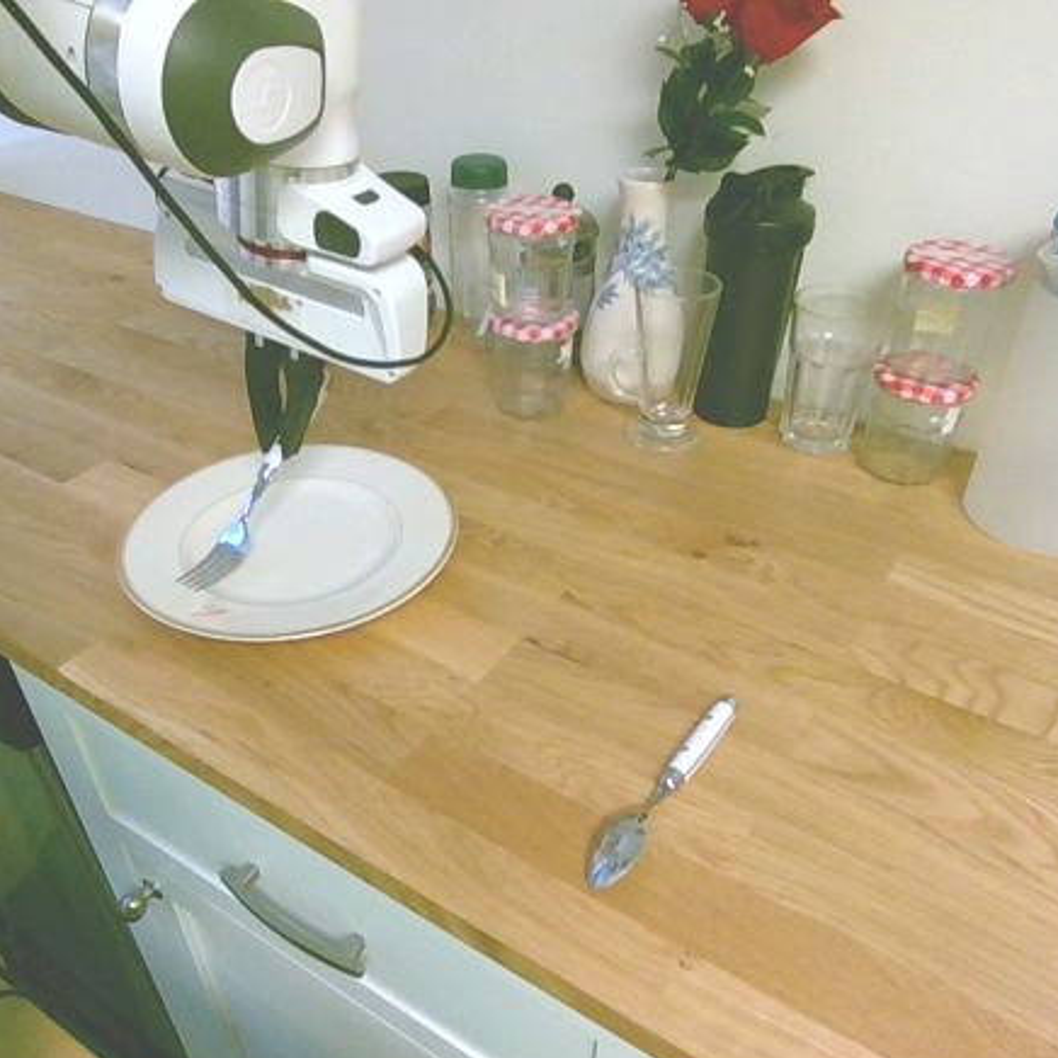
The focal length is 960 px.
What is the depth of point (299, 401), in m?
0.674
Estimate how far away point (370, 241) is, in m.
0.559
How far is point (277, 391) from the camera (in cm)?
68.6
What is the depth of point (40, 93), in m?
0.482
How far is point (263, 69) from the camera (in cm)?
46.4
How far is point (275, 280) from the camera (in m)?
0.623
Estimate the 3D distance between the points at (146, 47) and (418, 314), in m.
0.217
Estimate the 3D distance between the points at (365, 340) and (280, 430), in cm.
12.0
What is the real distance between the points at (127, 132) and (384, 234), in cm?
14.8
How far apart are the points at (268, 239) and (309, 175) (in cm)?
4.6
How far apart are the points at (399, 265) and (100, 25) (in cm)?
20.1
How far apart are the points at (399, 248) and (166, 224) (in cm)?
17.4
